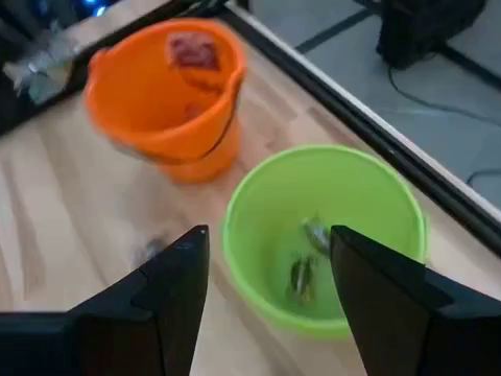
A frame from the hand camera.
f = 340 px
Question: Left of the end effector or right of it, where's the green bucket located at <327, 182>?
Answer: Right, as far as I can tell.

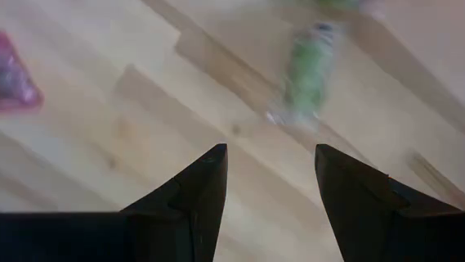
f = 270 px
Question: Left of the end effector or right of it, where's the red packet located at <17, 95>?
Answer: Left, as far as I can tell.

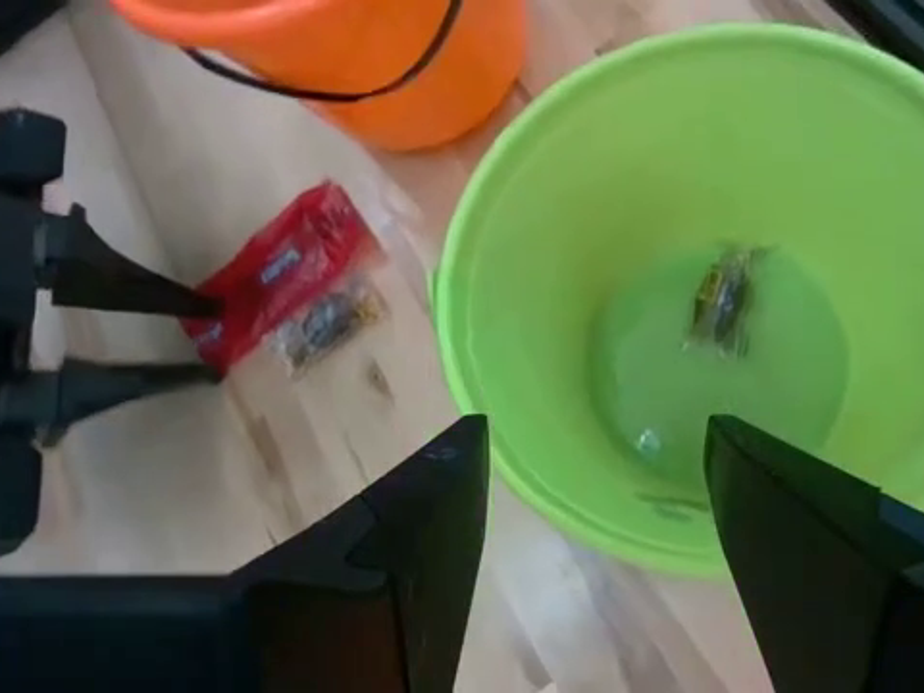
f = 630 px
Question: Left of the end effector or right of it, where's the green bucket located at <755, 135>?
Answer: Right, as far as I can tell.

